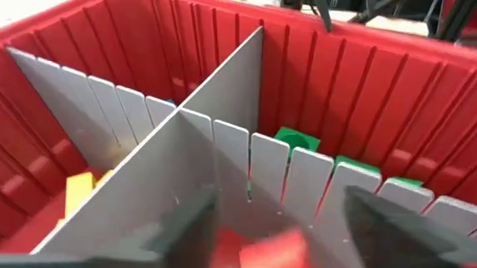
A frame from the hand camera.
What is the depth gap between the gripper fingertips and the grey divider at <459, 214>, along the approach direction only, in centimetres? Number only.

4.9

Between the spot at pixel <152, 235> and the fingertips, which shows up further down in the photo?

the spot at pixel <152, 235>

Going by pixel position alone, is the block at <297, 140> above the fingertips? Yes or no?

yes

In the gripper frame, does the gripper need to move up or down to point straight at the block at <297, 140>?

down

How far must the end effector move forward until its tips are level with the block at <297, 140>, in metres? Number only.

0.267

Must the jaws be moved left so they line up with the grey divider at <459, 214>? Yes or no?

no

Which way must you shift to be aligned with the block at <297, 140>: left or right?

right

